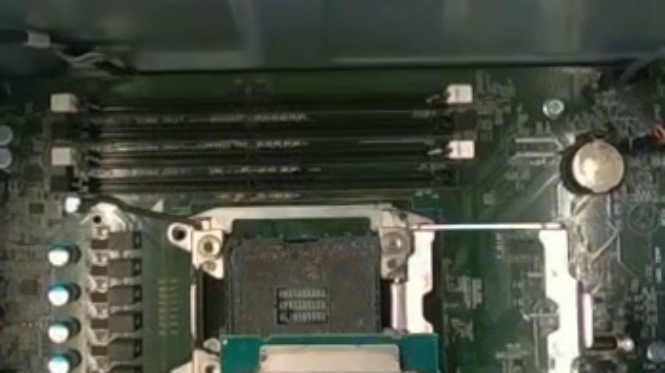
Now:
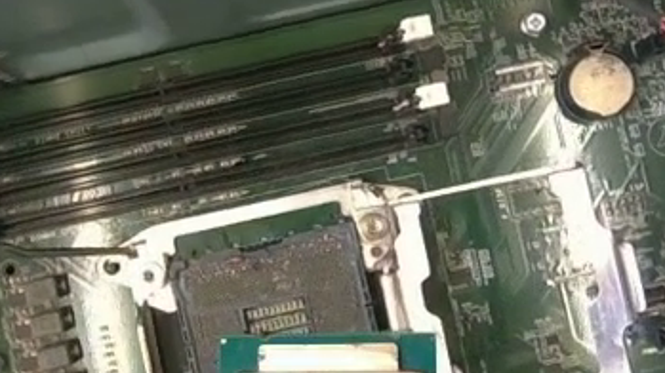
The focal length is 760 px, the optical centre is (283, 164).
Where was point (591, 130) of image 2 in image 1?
[582, 201]
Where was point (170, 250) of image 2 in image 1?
[228, 229]
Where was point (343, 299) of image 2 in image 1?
[358, 297]
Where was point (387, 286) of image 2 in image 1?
[395, 293]
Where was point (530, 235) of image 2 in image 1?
[517, 275]
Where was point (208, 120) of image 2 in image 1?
[279, 133]
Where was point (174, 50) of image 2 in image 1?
[262, 71]
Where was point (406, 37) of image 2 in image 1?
[450, 99]
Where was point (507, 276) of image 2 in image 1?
[492, 304]
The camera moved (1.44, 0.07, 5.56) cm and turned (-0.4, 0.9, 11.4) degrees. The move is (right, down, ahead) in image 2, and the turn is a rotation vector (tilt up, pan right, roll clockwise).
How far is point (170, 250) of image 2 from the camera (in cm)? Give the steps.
Match in image 1: (228, 229)
Lens distortion: small
Without the rotation = (228, 229) rotated by (0.4, -0.9, -11.4) degrees = (230, 235)
Shift in x = 230 − 170 = 60 px
Pixels from centre = 230 − 283 = -53 px
Depth = (focal length × move right − pixels from centre × move ahead) / shift = (760 × 1.44 − (-53) × 5.56) / 60 = (1094.4 − (-294.68)) / 60 = 1389.08 / 60 = 23.2 cm
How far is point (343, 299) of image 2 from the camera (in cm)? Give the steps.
Match in image 1: (358, 297)
Lens distortion: small
Without the rotation = (358, 297) rotated by (0.4, -0.9, -11.4) degrees = (370, 275)
Shift in x = 370 − 343 = 27 px
Pixels from centre = 370 − 283 = 87 px
Depth = (focal length × move right − pixels from centre × move ahead) / shift = (760 × 1.44 − 87 × 5.56) / 27 = (1094.4 − 483.72) / 27 = 610.68 / 27 = 22.6 cm
